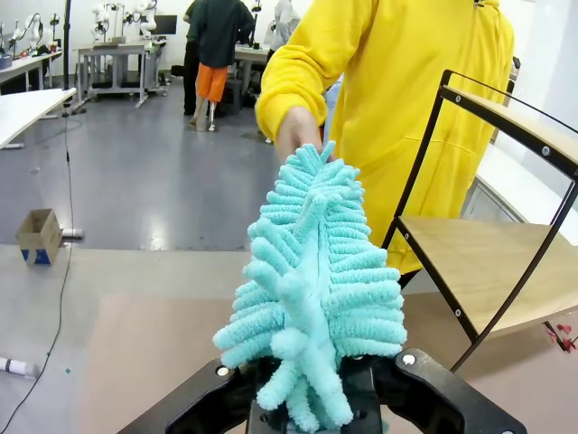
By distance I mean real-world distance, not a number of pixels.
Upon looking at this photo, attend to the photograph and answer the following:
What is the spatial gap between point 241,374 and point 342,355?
32 mm

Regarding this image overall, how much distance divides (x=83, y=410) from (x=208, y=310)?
224 millimetres

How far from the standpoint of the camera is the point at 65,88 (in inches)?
52.84

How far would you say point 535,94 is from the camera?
4.754ft

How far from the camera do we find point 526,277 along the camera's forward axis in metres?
0.215

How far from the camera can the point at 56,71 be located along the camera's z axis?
414.3cm

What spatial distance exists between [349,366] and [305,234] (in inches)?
2.22

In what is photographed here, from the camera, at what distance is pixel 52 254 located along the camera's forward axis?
1.510 metres

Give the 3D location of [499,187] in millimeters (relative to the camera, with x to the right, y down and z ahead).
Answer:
(835, -136, 1108)

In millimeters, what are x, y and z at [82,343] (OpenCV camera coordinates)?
(-921, 539, 1185)

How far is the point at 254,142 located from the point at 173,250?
1718mm

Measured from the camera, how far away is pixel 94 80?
387.2 cm

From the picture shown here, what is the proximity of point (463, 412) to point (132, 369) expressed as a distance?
0.385 meters

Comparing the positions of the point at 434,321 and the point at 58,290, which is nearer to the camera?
the point at 434,321

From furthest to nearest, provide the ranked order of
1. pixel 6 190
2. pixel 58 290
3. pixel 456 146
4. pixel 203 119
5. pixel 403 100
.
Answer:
1. pixel 203 119
2. pixel 6 190
3. pixel 58 290
4. pixel 456 146
5. pixel 403 100

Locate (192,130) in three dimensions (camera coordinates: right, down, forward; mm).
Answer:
(-1003, -949, 3217)

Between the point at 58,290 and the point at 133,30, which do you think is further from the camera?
the point at 133,30

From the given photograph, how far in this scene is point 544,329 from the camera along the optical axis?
48.7 cm

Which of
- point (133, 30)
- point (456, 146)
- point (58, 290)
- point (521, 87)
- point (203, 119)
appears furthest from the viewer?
point (133, 30)

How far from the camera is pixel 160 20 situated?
3.771 meters

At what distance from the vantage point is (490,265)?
35.9 cm

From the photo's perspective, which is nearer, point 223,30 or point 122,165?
point 122,165

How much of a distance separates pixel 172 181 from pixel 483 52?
7.390 ft
